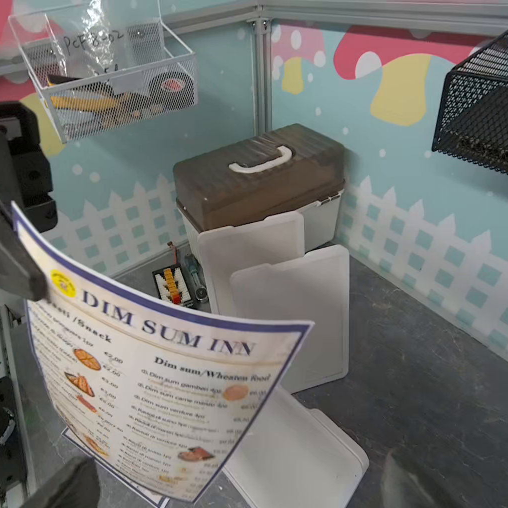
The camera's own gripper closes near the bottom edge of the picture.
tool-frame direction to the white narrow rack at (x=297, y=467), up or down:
Down
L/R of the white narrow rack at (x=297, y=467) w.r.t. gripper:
Right
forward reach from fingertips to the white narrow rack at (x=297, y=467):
17.9 centimetres
